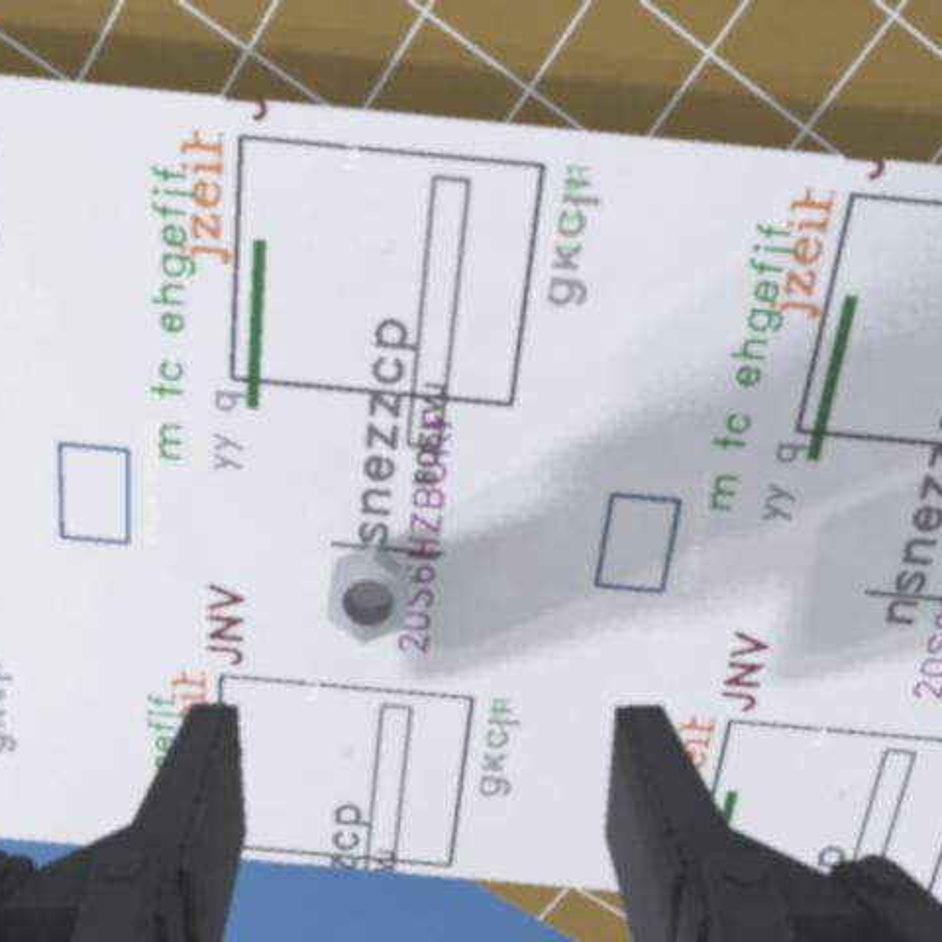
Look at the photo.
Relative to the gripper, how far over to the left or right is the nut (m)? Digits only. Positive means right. -0.011
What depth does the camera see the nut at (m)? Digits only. 0.164
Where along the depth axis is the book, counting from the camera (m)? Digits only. 0.156
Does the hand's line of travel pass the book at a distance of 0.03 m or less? No.
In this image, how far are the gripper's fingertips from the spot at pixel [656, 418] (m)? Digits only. 0.064
